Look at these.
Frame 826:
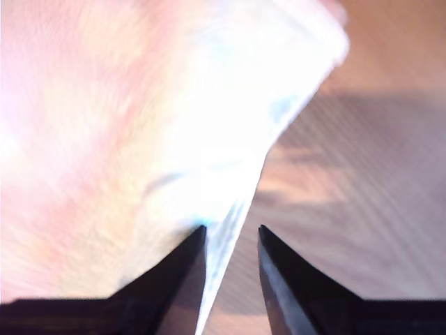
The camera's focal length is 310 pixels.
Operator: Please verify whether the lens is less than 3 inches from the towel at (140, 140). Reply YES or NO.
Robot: NO.
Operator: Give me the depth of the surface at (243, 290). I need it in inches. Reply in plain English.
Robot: Looking through the camera, the surface at (243, 290) is about 6.3 inches away.
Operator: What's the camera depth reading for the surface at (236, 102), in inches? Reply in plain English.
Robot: The z-distance from the camera to the surface at (236, 102) is 6.1 inches.
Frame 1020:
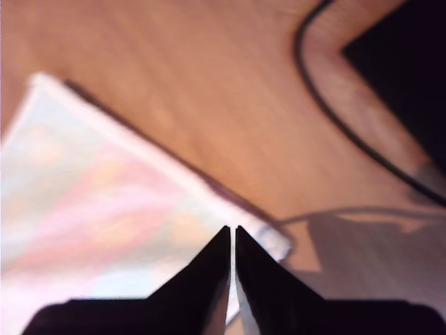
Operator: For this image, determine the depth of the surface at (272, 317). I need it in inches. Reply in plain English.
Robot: Along the camera's viewing axis, the surface at (272, 317) is 2.7 inches out.
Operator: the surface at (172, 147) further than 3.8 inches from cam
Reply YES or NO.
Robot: YES.
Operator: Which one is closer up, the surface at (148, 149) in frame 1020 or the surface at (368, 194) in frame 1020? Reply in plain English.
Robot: From the camera's viewpoint, the closer of the surface at (148, 149) in frame 1020 and the surface at (368, 194) in frame 1020 is the surface at (368, 194) in frame 1020.
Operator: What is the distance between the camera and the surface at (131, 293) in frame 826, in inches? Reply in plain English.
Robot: The distance between the lens and the surface at (131, 293) in frame 826 is 3.1 inches.
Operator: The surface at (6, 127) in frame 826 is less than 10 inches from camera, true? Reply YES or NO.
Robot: YES.
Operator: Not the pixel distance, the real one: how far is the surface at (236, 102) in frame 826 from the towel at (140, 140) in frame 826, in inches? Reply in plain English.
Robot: The actual distance between the surface at (236, 102) in frame 826 and the towel at (140, 140) in frame 826 is close to 2.0 inches.
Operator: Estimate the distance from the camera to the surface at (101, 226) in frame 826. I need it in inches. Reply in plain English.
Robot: Along the camera's viewing axis, the surface at (101, 226) in frame 826 is 6.4 inches out.
